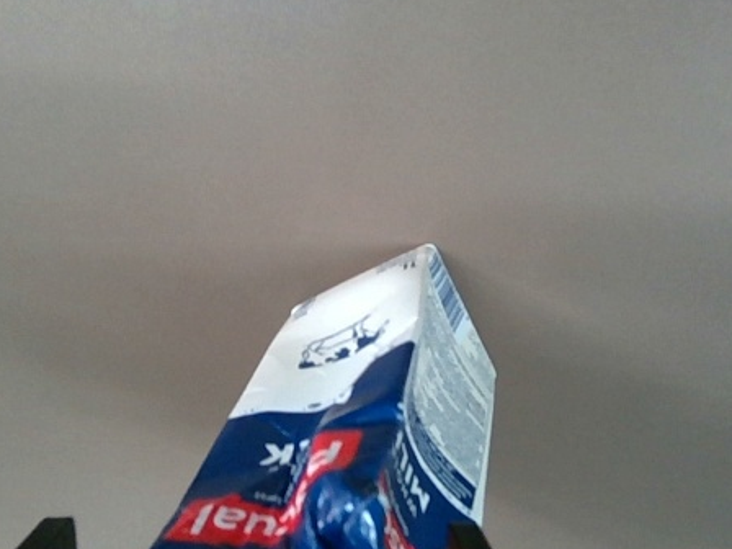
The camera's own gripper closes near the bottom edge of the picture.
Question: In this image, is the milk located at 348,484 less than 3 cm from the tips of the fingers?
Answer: No

